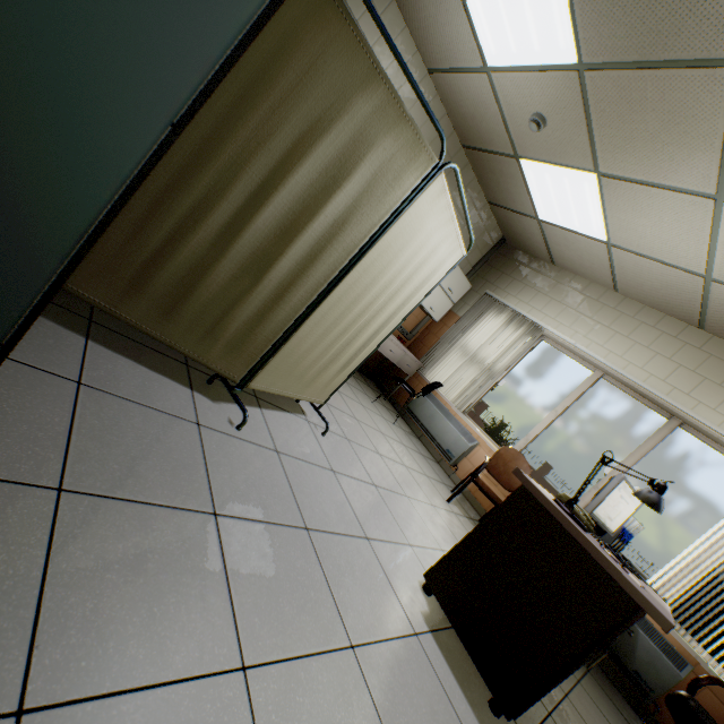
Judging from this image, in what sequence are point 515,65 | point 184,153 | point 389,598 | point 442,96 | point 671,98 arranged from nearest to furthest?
point 184,153 < point 389,598 < point 671,98 < point 515,65 < point 442,96

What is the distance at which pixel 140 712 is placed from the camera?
770 millimetres

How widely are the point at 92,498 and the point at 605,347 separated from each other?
207 inches

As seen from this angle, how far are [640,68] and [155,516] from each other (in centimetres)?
370

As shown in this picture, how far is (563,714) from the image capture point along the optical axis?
2152 mm

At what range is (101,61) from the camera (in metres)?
0.48

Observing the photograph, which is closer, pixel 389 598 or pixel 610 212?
pixel 389 598

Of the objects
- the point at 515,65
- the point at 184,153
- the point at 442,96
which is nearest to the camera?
the point at 184,153

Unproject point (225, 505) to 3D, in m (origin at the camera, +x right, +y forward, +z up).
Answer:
(-0.54, 1.43, -0.56)

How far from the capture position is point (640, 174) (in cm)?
303

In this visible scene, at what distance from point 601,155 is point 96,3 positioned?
12.8ft

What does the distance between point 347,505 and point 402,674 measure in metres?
0.88

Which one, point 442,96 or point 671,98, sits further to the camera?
point 442,96

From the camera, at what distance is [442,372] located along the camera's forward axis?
569 centimetres

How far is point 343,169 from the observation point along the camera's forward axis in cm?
163

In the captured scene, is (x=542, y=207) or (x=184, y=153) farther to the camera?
(x=542, y=207)

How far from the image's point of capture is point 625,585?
4.94ft

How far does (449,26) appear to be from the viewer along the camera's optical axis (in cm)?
332

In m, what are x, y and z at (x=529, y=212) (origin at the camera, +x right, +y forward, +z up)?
(2.22, 4.79, 1.98)

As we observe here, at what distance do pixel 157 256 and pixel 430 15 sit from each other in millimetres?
3687

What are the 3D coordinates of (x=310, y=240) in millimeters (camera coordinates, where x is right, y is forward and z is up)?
(-247, 1737, 584)

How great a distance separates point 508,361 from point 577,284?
1.46 metres

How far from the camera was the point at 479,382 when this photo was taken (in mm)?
5312
